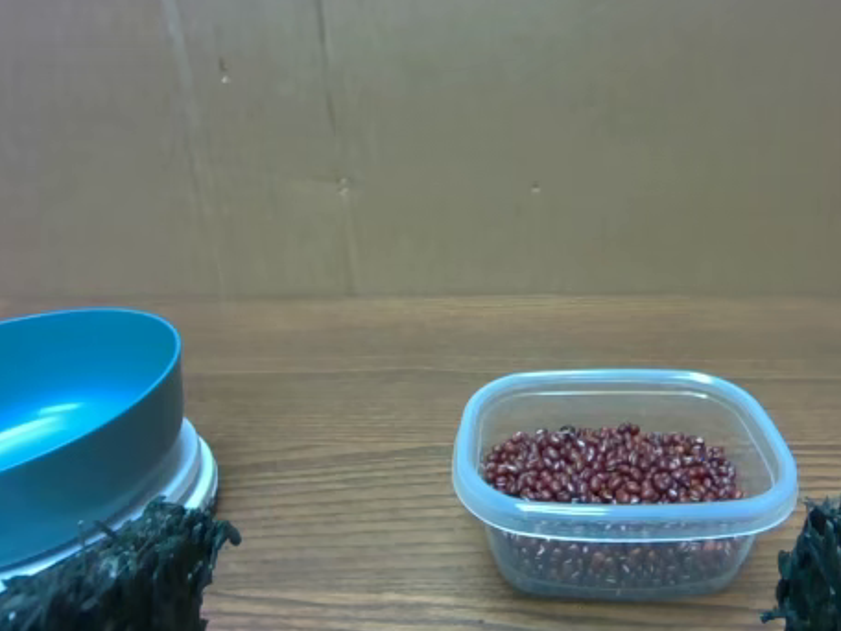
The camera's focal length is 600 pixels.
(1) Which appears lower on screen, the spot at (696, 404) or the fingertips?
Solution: The fingertips
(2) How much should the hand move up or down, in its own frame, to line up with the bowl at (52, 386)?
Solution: Down 11.9cm
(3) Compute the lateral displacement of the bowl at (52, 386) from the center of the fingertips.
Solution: Left 28.3cm
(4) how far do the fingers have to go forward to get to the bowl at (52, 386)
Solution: Roughly 24.2cm
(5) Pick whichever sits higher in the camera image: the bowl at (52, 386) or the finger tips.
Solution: The bowl at (52, 386)
